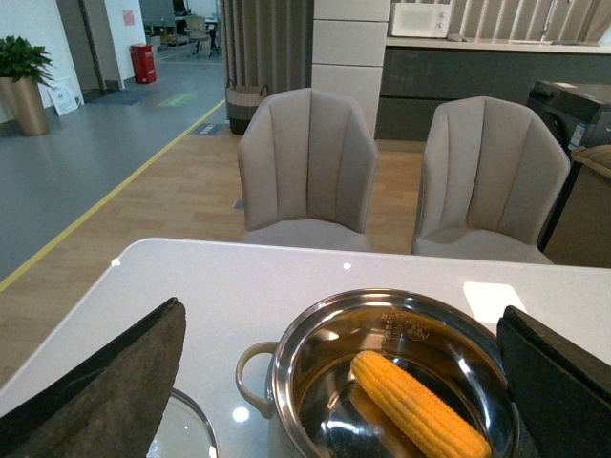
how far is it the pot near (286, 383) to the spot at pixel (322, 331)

8.4 centimeters

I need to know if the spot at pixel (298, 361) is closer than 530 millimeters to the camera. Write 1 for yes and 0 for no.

1

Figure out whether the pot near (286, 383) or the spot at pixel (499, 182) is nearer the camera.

the pot near (286, 383)

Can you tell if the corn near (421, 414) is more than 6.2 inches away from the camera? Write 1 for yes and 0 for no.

1

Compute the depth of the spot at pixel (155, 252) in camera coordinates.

77.0 centimeters

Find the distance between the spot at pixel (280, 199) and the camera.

145.6 centimeters

